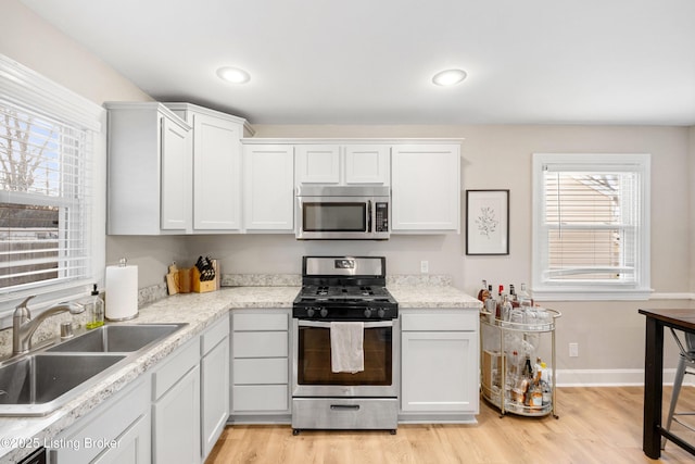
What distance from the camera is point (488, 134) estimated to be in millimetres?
3041

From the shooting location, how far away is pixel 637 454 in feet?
6.83

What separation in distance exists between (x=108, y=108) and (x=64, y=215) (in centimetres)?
69

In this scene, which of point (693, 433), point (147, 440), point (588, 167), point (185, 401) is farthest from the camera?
point (588, 167)

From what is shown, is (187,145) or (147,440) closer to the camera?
(147,440)

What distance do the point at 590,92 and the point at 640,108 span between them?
0.67 metres

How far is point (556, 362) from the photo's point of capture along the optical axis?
9.95 feet

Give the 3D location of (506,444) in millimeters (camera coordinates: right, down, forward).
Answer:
(1079, 1444, 2182)

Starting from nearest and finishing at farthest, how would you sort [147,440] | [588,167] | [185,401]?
[147,440] → [185,401] → [588,167]

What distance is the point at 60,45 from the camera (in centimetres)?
165

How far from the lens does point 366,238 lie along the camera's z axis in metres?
2.68

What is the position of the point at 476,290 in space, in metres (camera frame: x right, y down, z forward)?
(1.21, 0.55, 3.03)

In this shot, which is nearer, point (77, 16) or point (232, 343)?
point (77, 16)

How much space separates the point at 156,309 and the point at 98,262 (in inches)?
17.8

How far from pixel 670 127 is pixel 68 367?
4.80m

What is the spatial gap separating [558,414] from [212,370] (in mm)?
2632

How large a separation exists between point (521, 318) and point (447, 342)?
64 centimetres

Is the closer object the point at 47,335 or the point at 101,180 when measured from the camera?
the point at 47,335

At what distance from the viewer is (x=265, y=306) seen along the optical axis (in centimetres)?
234

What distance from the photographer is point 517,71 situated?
2021 mm

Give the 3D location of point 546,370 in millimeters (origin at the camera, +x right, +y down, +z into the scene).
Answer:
(1608, 1113, 2596)

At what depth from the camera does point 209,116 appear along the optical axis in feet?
8.18

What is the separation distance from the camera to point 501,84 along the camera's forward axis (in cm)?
220
